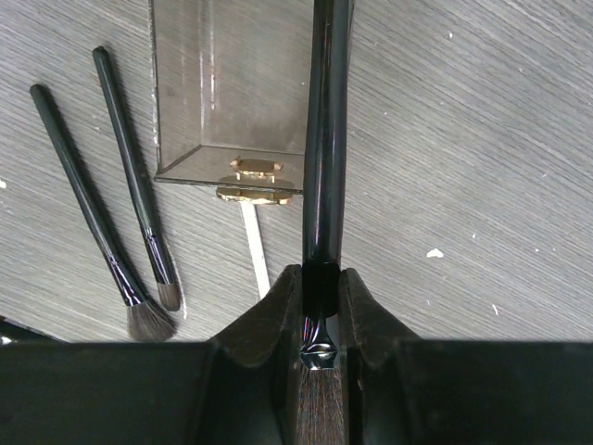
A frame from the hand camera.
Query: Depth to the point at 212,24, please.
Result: It's roughly 21.8 cm from the lens.
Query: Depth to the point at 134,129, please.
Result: It's roughly 24.2 cm from the lens.
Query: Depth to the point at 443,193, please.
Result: It's roughly 24.3 cm from the lens.
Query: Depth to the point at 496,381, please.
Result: It's roughly 3.1 cm from the lens.
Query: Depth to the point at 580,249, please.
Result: It's roughly 25.1 cm from the lens.
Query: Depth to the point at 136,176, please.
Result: It's roughly 24.5 cm from the lens.
